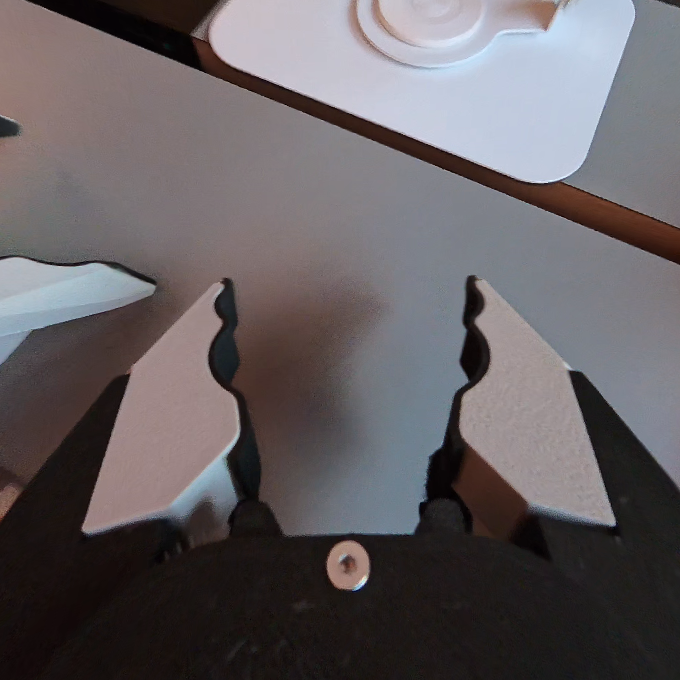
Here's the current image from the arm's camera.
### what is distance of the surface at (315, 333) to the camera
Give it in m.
0.169 meters

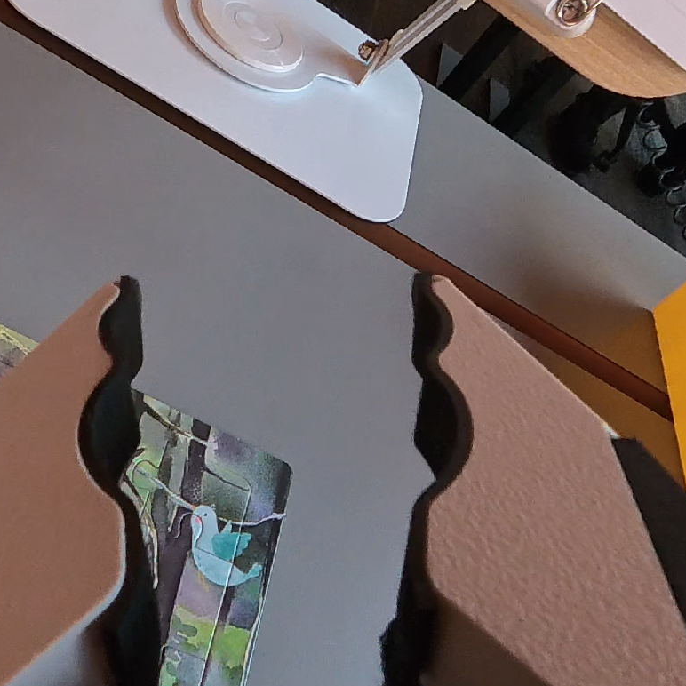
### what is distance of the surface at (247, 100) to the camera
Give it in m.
0.361 meters

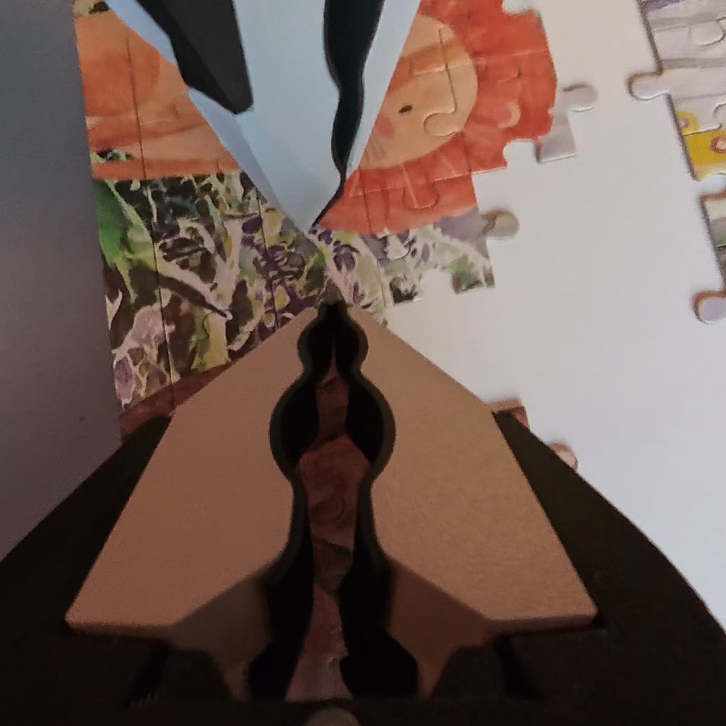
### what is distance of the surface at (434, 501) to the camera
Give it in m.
0.081 meters

